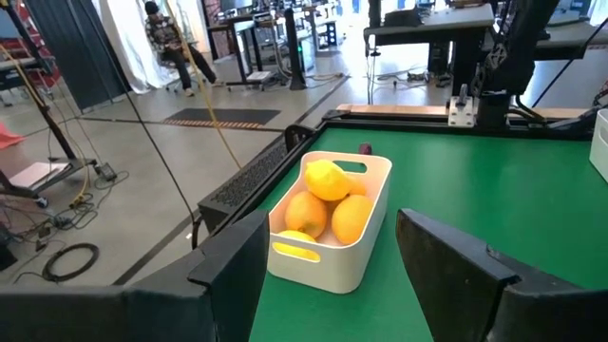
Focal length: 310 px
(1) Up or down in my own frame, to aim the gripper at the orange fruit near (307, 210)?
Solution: down
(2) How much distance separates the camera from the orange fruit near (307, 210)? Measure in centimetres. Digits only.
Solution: 40.6
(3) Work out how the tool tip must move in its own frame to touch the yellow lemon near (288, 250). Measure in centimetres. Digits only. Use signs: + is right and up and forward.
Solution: -3.1, -14.4, 20.0
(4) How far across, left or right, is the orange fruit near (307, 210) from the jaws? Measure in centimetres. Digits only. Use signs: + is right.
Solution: -1.0
